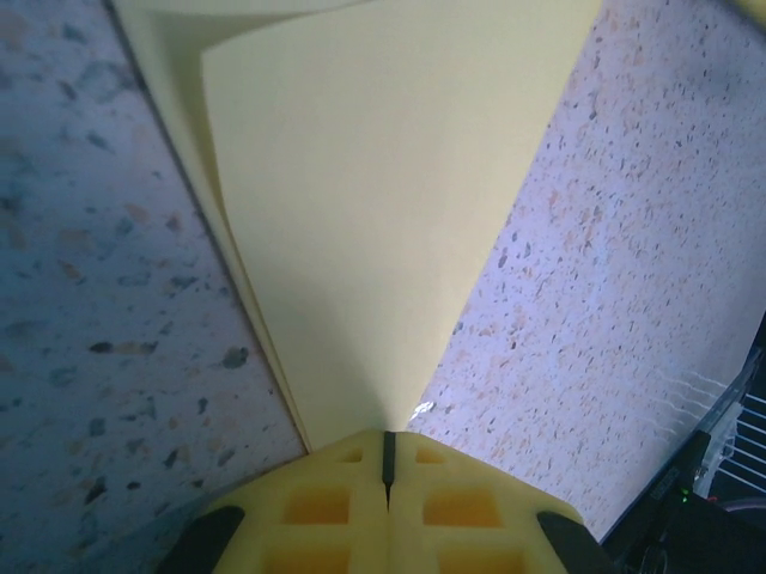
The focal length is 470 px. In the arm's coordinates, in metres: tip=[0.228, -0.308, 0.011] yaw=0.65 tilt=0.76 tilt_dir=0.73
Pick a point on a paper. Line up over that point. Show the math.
Paper: at (372, 215)
Spot straight below the gripper: (379, 449)
Gap right in the image ≈ 0.001 m
Gap up in the image ≈ 0.048 m
Image right, in the arm's axes = (cos(yaw), sin(yaw)) = (cos(0.65), sin(0.65)) = (0.796, 0.605)
Image up, in the arm's axes = (-sin(yaw), cos(yaw)) = (-0.605, 0.796)
Move = gap right · image right + gap up · image up = 0.001 · (0.796, 0.605) + 0.048 · (-0.605, 0.796) = (-0.028, 0.039) m
New position = tip + move = (0.228, -0.308) + (-0.028, 0.039) = (0.200, -0.269) m
Distance to move = √((-0.028)² + 0.039²) = 0.048 m
Already lined up (within 0.02 m)? 0.048 ≥ 0.02, so no
